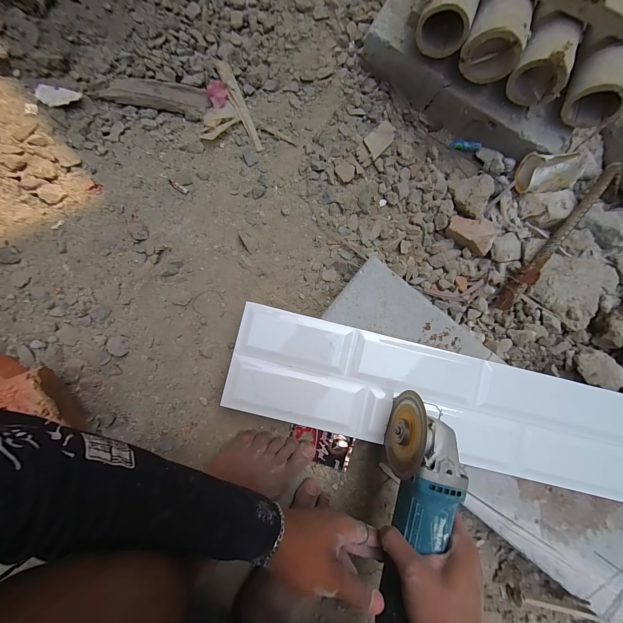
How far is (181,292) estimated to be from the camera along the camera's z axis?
1.428ft

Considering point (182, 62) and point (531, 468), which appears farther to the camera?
point (182, 62)

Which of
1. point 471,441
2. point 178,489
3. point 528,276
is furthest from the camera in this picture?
point 528,276

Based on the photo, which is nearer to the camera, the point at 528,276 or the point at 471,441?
the point at 471,441

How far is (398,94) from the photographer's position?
1.686 feet

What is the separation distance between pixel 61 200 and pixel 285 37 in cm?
47.2

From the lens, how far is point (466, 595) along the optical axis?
27.0 centimetres

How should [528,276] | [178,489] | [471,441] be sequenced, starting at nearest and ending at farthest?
[178,489], [471,441], [528,276]

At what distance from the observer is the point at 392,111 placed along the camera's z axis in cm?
51.3

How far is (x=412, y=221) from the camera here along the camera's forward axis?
0.51m

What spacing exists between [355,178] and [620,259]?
46.4cm

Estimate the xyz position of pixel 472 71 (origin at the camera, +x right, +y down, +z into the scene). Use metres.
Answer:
(0.246, -0.367, 0.430)

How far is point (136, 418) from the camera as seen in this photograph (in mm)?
426

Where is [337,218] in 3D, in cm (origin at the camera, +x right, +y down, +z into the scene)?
(4.6, -16.2, 49.3)

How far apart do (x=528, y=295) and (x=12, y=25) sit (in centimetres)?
84.1

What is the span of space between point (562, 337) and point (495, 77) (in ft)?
1.38

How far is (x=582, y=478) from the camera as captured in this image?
1.332 ft

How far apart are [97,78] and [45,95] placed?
8.2cm

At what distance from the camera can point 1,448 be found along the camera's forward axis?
0.16 metres

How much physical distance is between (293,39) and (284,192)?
0.29 meters

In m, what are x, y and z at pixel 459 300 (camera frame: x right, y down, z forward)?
(0.250, -0.019, 0.475)

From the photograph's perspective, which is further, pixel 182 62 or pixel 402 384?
pixel 182 62

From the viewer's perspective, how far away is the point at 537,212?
48.1 cm
